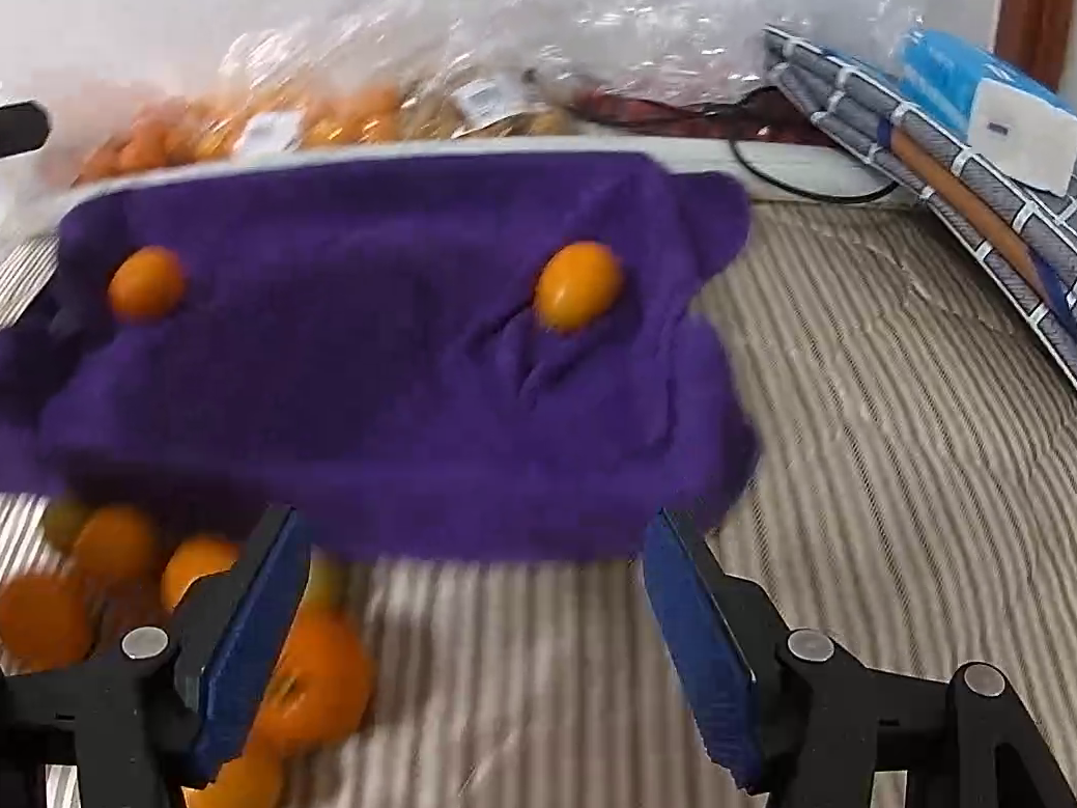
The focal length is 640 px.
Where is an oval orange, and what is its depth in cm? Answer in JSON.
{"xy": [577, 286], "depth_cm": 25.8}
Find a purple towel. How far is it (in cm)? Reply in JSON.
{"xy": [360, 395], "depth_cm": 26.0}
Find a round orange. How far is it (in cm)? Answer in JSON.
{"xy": [147, 281], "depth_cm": 30.0}
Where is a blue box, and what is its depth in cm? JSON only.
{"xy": [992, 105], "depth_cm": 26.0}
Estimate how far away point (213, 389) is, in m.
0.271
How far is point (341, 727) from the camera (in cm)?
15.1
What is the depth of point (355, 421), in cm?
25.0
